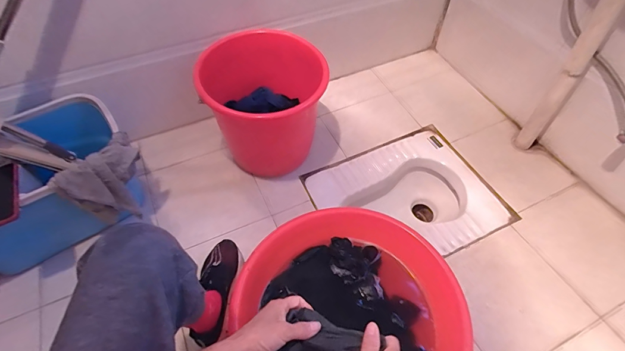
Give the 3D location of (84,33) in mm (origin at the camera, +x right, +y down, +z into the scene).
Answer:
(-551, -342, 820)

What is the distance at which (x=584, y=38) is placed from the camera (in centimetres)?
87.7

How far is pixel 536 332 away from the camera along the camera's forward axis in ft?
2.636

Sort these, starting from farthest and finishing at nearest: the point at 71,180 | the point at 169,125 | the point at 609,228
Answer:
the point at 169,125, the point at 609,228, the point at 71,180

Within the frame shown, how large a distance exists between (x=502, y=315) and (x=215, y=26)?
1125 mm

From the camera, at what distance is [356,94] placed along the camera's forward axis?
1368 millimetres

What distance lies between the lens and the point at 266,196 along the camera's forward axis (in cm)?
104.4

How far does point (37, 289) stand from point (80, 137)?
418 millimetres

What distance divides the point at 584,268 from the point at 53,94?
5.004 feet

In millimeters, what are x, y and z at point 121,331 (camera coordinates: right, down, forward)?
(-210, 171, 374)

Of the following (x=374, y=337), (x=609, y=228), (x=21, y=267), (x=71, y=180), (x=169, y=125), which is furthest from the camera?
(x=169, y=125)

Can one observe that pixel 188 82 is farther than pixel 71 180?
Yes

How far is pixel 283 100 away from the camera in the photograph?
112.7cm

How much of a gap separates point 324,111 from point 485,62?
692mm

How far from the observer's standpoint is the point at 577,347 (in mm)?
789

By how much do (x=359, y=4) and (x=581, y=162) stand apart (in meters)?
0.899

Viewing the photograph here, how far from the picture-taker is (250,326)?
0.436 m

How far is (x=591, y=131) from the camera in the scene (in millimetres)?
1021

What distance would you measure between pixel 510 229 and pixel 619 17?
0.595 metres

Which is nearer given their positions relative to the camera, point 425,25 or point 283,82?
point 283,82

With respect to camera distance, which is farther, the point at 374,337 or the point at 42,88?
the point at 42,88

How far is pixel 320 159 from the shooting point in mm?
1147

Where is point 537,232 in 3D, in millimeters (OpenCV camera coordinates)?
(652, 166, 983)
